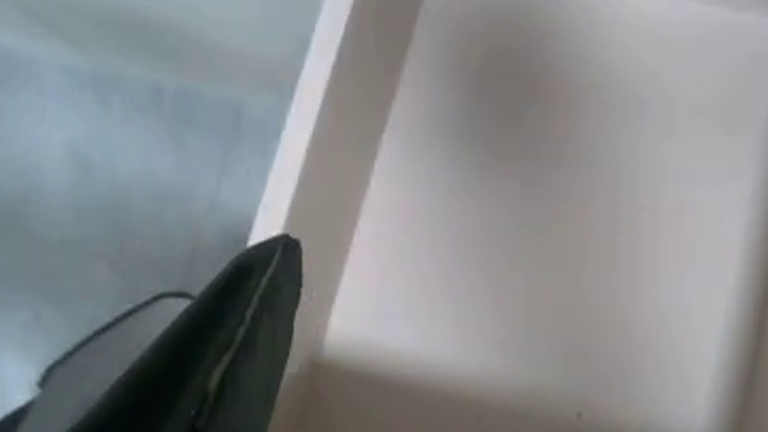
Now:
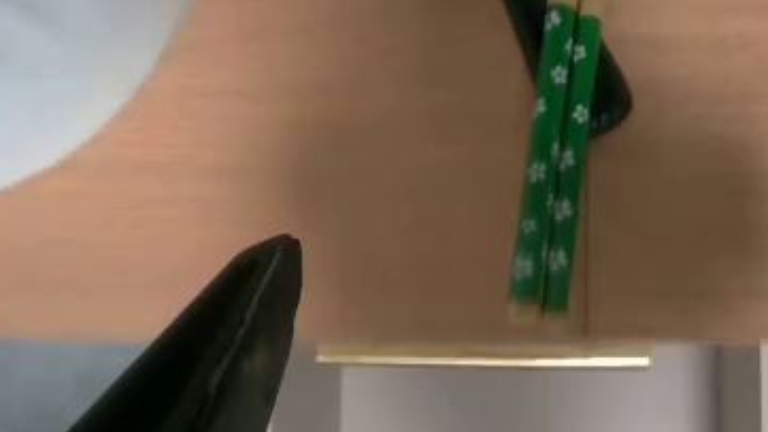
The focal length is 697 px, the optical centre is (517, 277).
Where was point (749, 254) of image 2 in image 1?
out of view
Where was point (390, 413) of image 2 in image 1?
[439, 128]
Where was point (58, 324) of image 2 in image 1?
out of view
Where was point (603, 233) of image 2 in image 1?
out of view
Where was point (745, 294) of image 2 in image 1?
out of view
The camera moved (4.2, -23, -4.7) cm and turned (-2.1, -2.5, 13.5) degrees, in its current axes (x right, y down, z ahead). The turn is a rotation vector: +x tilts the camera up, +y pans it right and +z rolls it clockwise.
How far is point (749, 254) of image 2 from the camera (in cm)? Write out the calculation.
In image 1: out of view, so can't triangulate
Depth by eye ≈ 18.3 cm
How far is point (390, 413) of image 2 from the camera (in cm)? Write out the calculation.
In image 1: (439, 128)
Lens distortion: small
Without the rotation = (439, 128) rotated by (2.1, 2.5, -13.5) degrees = (433, 121)
Shift in y = 121 − 413 = -292 px
Pixels from centre = 121 − 277 = -156 px
Depth = (focal length × move down − pixels from centre × move ahead) ÷ shift = (697 × (-23) − (-156) × (-4.7)) ÷ (-292) = (-16031 − 733.2) ÷ (-292) = -16764.2 ÷ (-292) = 57.4 cm
